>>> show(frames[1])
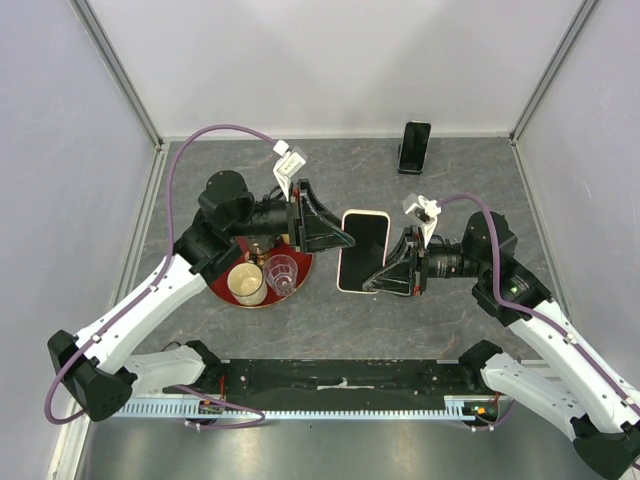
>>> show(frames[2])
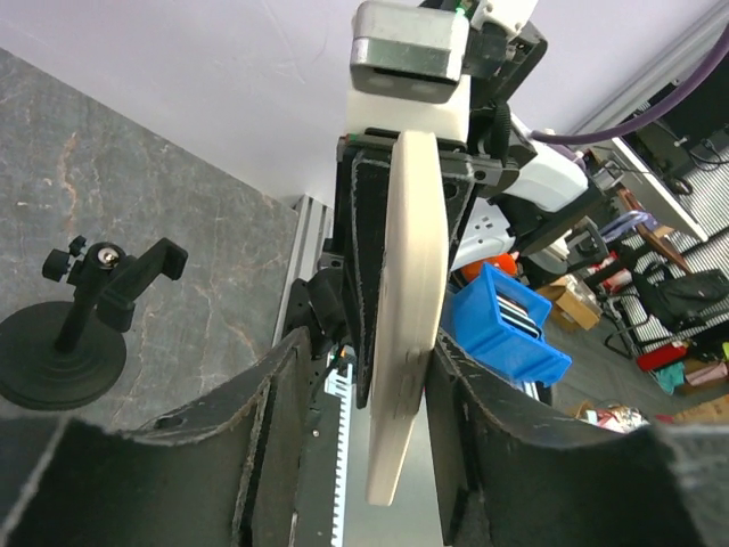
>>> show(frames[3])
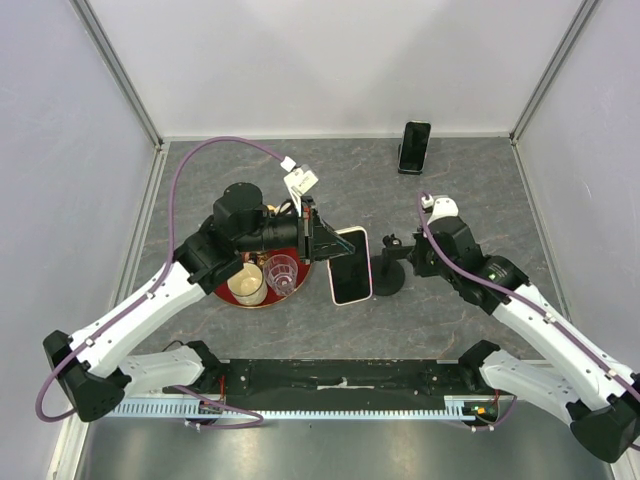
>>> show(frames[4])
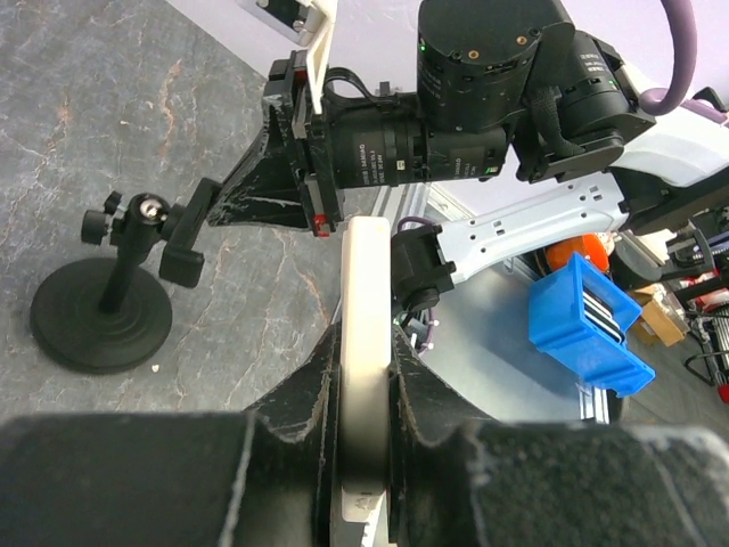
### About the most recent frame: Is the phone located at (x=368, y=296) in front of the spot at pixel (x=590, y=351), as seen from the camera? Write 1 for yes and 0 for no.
1

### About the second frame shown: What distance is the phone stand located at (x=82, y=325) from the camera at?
Maybe 39.4 cm.

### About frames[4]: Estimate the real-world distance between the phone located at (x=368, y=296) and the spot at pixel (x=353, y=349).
They're about 1.4 cm apart.

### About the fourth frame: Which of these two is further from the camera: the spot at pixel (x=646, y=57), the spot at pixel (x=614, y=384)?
It would be the spot at pixel (x=614, y=384).

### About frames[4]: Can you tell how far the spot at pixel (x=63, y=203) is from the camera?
Maybe 43.2 cm.

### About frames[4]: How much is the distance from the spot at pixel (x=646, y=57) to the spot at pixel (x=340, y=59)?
Estimated: 42.8 cm.

